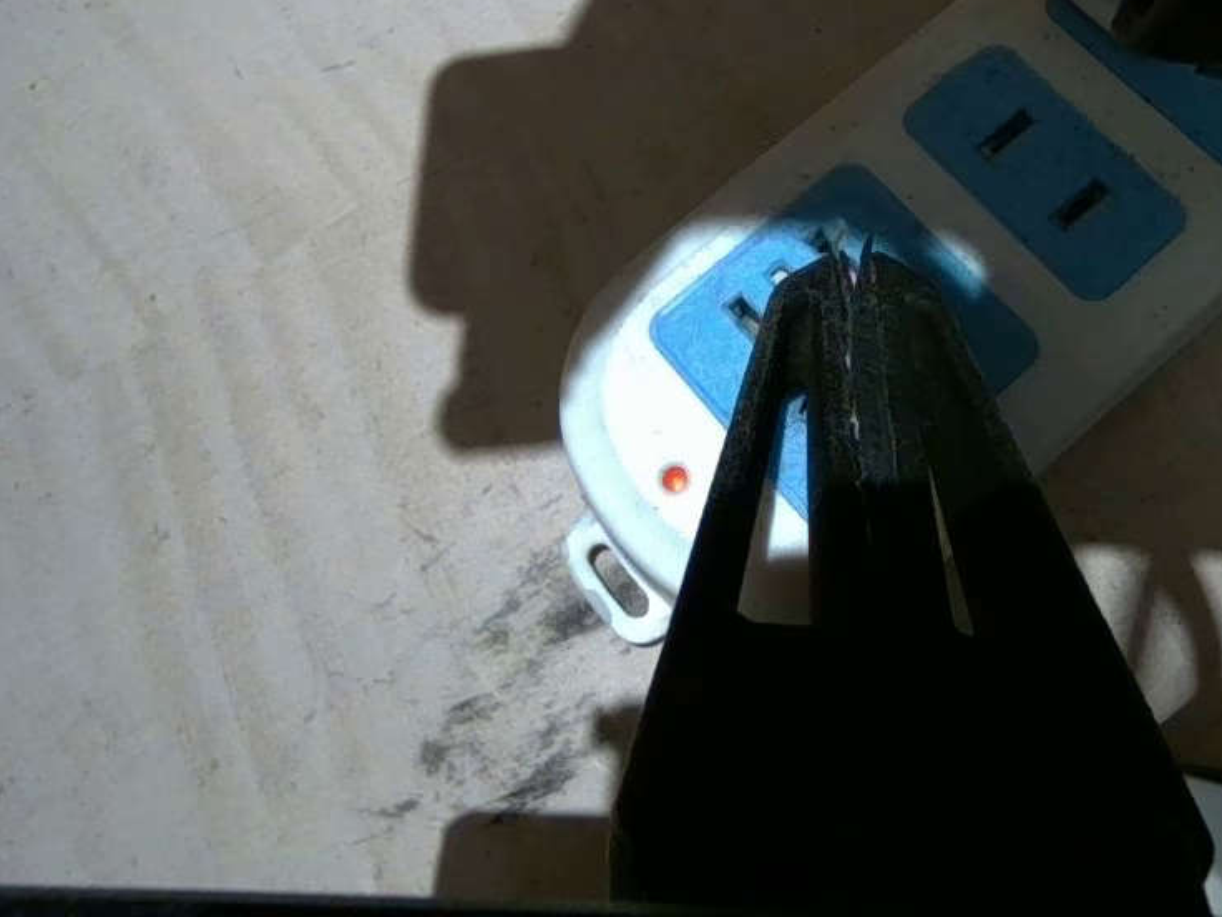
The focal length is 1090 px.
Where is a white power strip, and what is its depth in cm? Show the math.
Pixel: (1113, 266)
Endpoints: (946, 11), (1197, 327)
Apparent size = √((1197 - 946)² + (327 - 11)²) = 404 px
True size ≈ 5.7 cm
Distance from the camera = focal length × true size / apparent size = 1090 × 5.7 / 404 = 15.4 cm
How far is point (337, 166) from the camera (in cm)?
19.2
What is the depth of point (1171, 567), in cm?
16.0
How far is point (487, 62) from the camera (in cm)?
19.5
